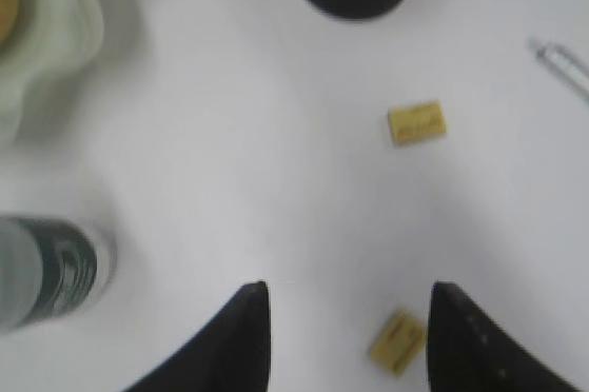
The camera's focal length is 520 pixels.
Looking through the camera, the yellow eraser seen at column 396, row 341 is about 29.1 cm away.
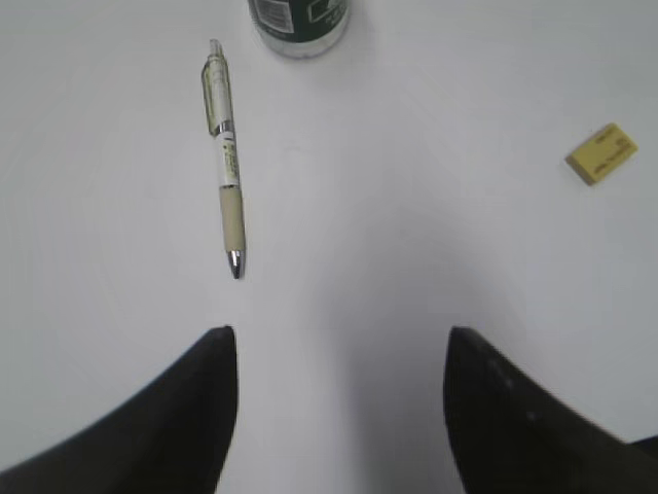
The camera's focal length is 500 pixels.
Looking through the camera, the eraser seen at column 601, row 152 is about 29.3 cm away.
